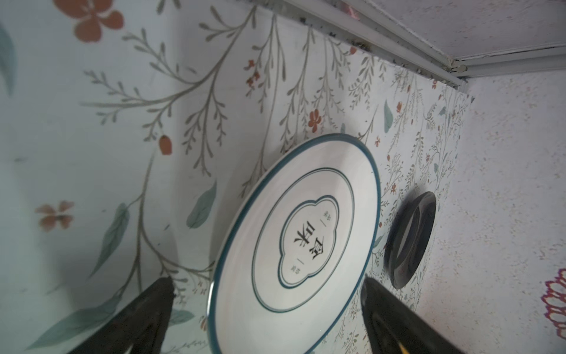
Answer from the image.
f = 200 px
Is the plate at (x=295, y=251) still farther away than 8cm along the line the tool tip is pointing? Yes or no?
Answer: no
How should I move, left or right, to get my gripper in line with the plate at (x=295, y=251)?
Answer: right
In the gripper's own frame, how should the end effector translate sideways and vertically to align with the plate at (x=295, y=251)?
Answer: 2.6cm right; 3.7cm down
